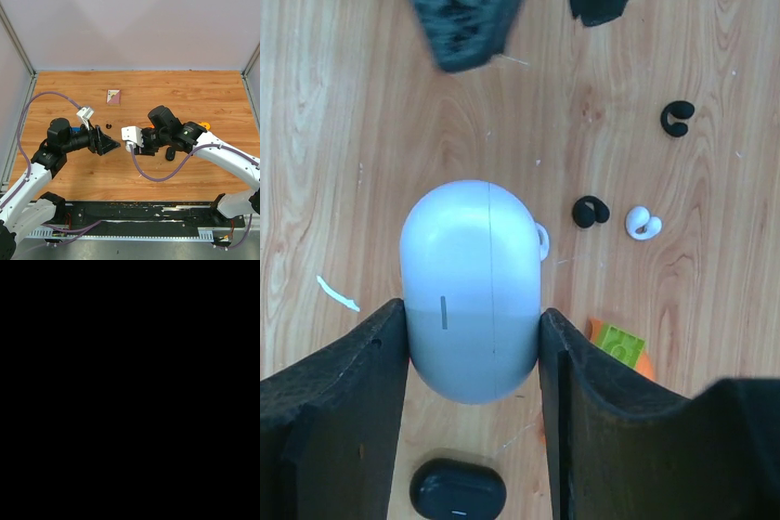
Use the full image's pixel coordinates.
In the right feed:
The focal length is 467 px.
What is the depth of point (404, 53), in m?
0.30
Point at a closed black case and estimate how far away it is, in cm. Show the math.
Position in the image: (458, 491)
Endpoints: (410, 489), (505, 489)
Size in pixels = 505 - 410 = 95 px
Real size ≈ 6.5 cm
Distance = focal length × real size / size in pixels = 467 × 6.5 / 95 = 32.0 cm
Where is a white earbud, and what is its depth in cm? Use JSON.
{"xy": [643, 224], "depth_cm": 34.2}
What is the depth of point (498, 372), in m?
0.13
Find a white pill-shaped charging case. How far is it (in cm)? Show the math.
Position in the image: (472, 286)
Endpoints: (473, 180), (473, 403)
Size in pixels = 403 - 180 = 223 px
Real size ≈ 6.3 cm
Distance = focal length × real size / size in pixels = 467 × 6.3 / 223 = 13.2 cm
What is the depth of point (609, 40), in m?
0.34
